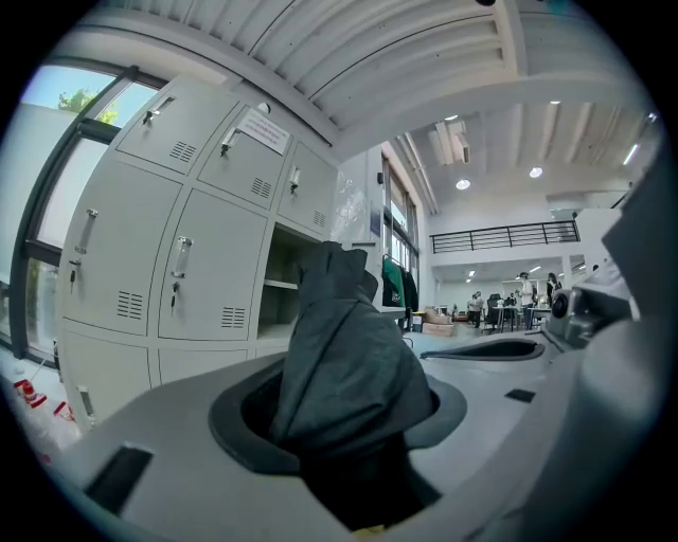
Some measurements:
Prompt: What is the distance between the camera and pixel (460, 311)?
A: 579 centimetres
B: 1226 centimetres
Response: A: 579 centimetres

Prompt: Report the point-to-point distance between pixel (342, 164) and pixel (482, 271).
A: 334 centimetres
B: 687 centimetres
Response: B: 687 centimetres

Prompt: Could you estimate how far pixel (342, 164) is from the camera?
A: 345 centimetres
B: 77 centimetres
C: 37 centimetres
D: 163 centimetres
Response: D: 163 centimetres

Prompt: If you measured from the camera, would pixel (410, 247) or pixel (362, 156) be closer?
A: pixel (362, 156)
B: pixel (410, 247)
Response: A: pixel (362, 156)

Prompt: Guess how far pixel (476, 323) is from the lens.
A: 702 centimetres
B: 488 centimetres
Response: B: 488 centimetres

